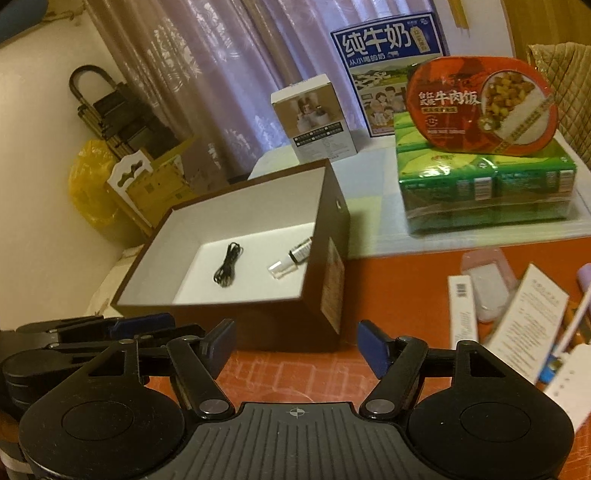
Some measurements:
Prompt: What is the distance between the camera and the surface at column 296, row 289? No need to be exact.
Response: 41 centimetres

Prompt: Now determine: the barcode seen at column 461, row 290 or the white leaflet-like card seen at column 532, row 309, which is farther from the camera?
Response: The barcode

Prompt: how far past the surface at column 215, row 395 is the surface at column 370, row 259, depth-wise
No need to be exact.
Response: 34 centimetres

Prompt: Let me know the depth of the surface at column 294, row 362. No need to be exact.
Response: 32 centimetres

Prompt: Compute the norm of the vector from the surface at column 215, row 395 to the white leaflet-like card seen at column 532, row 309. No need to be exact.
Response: 26 centimetres

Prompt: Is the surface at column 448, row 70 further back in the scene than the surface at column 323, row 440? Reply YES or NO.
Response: YES

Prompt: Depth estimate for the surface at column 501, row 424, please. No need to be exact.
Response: 4 centimetres

